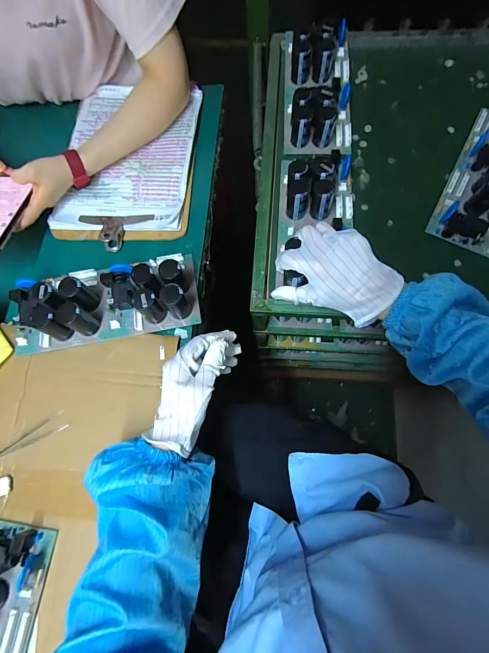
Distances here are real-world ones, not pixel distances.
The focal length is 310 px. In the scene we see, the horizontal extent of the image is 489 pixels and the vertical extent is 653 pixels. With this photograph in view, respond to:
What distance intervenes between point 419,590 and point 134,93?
66.5 cm

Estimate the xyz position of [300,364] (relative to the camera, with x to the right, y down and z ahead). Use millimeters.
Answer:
(164, 111, 901)

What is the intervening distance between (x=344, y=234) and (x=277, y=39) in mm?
485

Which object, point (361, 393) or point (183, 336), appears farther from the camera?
point (361, 393)

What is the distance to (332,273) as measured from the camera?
0.351 m

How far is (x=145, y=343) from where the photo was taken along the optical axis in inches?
16.43

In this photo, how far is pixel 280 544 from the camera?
14.30 inches

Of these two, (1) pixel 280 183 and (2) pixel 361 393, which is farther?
(2) pixel 361 393

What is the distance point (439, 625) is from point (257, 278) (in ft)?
1.236

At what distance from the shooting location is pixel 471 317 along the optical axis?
31.8 cm

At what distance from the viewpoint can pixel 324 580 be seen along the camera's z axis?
0.796 feet

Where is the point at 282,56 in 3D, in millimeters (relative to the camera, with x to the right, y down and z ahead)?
(72, -505, 573)

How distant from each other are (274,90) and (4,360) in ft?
2.031

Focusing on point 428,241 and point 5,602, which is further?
point 428,241

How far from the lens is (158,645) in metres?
0.298

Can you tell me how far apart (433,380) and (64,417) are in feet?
1.478

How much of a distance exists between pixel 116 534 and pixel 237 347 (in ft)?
0.779

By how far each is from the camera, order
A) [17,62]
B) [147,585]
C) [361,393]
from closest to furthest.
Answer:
[147,585], [17,62], [361,393]

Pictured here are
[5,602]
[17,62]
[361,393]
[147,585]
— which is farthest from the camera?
[361,393]

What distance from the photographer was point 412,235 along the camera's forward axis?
471 millimetres

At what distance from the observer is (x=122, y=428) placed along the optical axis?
390mm

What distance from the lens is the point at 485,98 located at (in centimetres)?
52.3

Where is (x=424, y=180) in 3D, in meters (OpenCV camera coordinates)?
(0.291, -0.235, 0.493)
